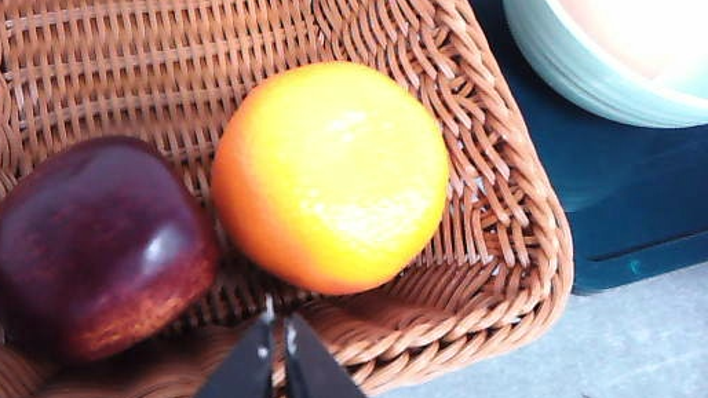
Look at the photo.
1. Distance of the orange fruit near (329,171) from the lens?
Around 18 centimeters.
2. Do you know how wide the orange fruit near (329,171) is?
Around 7 centimeters.
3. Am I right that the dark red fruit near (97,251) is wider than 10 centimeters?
No.
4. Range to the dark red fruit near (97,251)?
Around 16 centimeters.
